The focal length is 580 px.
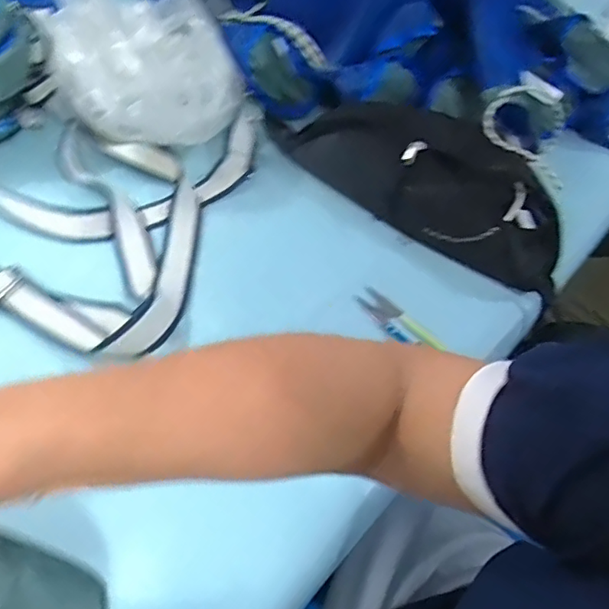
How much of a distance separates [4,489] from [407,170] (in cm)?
44.6

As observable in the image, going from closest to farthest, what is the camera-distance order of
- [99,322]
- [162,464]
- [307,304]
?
1. [162,464]
2. [99,322]
3. [307,304]

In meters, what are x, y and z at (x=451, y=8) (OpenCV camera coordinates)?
(0.158, -0.319, 0.628)

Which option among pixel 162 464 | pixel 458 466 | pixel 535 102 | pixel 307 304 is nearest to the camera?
pixel 162 464

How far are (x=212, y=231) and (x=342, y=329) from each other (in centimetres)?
15.2

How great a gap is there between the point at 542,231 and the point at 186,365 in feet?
1.398

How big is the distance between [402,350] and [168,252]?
0.278 m

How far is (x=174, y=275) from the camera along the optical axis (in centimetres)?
48.4

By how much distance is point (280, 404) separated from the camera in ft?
0.819

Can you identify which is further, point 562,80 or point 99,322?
point 562,80

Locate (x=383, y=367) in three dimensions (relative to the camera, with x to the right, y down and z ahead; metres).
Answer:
(0.039, 0.031, 0.287)

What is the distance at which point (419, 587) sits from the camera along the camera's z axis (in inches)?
21.10

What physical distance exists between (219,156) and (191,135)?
83 mm

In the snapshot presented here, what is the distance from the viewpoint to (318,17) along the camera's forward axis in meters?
0.716

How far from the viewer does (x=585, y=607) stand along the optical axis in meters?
0.216

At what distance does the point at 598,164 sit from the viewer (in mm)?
672

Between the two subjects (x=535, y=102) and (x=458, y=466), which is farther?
(x=535, y=102)

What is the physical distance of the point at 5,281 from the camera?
18.70 inches

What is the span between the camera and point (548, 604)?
0.769 feet

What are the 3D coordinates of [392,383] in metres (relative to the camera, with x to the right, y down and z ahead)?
(0.042, 0.038, 0.282)

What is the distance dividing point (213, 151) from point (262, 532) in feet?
1.245

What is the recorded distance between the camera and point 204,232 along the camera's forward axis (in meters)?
0.541

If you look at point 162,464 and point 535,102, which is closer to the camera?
point 162,464
